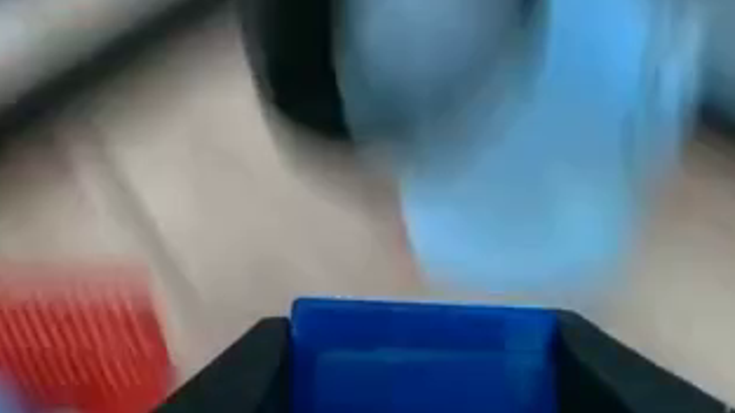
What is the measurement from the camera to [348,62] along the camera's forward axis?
10.29 inches

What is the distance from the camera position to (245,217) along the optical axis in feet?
1.30

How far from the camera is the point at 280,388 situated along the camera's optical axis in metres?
0.09

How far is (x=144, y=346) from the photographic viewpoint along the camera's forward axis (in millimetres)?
302

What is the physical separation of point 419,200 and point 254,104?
13.6 centimetres

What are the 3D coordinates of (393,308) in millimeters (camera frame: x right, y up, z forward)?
(3, -12, 93)

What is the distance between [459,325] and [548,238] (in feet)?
0.83

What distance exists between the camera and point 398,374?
0.298 feet

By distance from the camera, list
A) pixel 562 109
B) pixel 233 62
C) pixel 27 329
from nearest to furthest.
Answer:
pixel 562 109 < pixel 27 329 < pixel 233 62

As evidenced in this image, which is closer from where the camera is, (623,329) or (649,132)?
(649,132)

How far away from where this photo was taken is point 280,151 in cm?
42.1

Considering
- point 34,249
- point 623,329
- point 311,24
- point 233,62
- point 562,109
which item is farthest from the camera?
point 233,62

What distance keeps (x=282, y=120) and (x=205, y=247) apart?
16.0 centimetres

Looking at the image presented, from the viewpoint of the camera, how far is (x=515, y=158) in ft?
0.77

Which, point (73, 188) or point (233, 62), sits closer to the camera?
point (73, 188)

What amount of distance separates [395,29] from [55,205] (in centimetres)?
27.3

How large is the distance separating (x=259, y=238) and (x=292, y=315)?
294 millimetres

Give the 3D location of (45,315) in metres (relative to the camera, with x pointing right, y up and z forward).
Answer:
(-0.142, -0.048, 0.331)

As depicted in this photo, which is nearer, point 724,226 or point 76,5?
point 724,226

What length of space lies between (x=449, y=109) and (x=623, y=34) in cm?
5.9

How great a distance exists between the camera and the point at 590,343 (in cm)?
9.4

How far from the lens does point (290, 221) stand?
1.272 feet

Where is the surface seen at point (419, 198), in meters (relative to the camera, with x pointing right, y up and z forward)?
(0.025, 0.004, 0.367)
